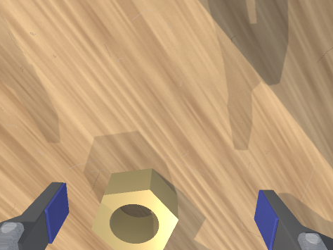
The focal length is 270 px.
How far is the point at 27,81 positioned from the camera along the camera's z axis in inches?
5.13

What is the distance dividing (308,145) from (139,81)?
0.092 m

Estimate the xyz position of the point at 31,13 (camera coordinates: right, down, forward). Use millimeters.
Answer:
(-58, -48, 120)

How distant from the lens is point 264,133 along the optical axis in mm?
138

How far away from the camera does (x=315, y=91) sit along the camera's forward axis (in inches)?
5.15

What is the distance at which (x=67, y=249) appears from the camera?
167 millimetres

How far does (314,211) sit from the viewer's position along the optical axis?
155 millimetres

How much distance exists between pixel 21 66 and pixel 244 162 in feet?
0.393

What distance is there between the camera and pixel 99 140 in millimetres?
141

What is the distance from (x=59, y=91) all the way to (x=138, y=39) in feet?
0.150

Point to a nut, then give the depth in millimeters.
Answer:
(134, 228), 149 millimeters

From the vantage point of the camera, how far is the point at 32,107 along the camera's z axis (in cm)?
13.5

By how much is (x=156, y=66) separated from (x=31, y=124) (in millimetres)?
70

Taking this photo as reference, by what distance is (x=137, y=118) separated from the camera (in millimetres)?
136

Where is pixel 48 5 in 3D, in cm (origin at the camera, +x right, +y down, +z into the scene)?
(-5.0, -5.1, 11.9)
